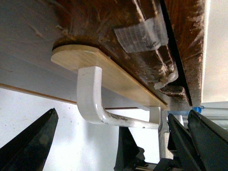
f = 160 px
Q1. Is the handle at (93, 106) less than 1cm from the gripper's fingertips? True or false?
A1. False

